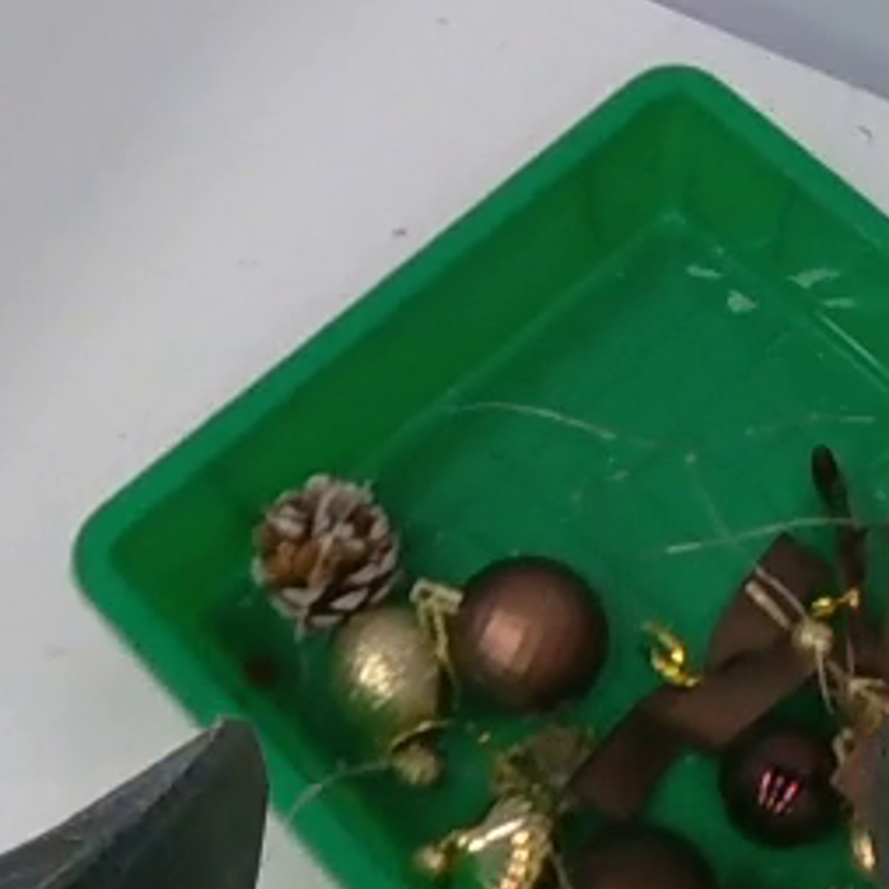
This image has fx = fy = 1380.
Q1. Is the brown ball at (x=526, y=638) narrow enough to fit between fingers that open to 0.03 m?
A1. No

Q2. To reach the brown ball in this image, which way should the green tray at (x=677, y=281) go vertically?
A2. down

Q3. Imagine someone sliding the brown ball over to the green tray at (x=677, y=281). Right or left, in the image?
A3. right

